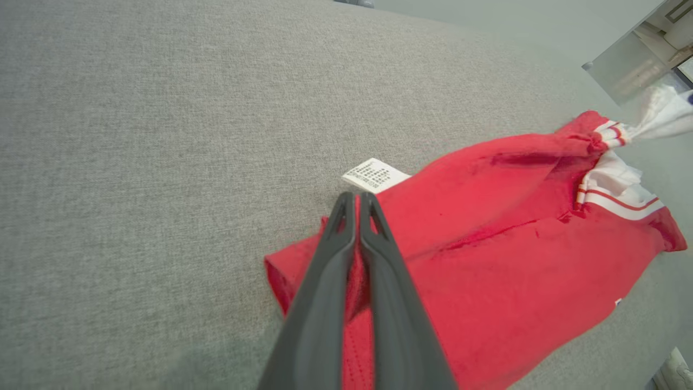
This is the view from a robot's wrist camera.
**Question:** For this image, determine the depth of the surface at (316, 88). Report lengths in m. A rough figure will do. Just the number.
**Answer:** 0.21

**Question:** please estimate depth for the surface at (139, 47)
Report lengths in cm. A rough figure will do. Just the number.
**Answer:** 18

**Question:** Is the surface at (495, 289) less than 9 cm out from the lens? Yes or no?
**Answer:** No.

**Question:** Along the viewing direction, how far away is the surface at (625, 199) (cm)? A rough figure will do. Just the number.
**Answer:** 25

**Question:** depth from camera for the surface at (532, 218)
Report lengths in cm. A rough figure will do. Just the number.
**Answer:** 21

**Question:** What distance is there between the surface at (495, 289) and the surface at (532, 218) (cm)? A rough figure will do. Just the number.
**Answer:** 8

